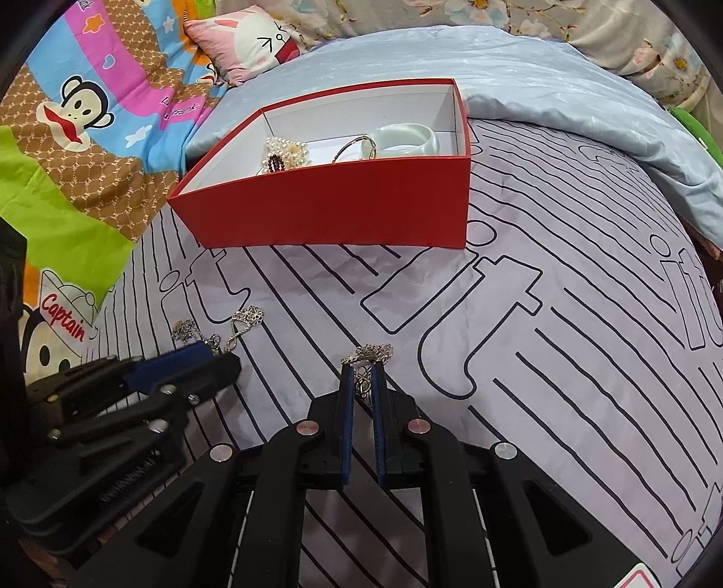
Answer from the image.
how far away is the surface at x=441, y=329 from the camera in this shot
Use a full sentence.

The photo places the surface at x=441, y=329 at a depth of 5.7 inches.

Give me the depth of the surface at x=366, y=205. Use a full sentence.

The surface at x=366, y=205 is at a depth of 6.1 inches.

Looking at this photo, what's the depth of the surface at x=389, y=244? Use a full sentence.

The surface at x=389, y=244 lies at roughly 7.1 inches from the camera.

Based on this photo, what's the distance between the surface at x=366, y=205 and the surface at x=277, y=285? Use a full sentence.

A straight line from the surface at x=366, y=205 to the surface at x=277, y=285 would be 3.2 inches long.

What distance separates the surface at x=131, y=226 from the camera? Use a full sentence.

Measured from the camera, the surface at x=131, y=226 is 13.8 inches away.

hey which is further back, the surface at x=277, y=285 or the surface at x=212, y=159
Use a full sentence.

Between the surface at x=277, y=285 and the surface at x=212, y=159, the one lying at greater depth is the surface at x=212, y=159.

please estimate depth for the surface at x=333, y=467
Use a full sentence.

By my estimate, the surface at x=333, y=467 is 2.5 inches from the camera.

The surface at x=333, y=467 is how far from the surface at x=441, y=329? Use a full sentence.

The actual distance between the surface at x=441, y=329 and the surface at x=333, y=467 is close to 4.0 inches.

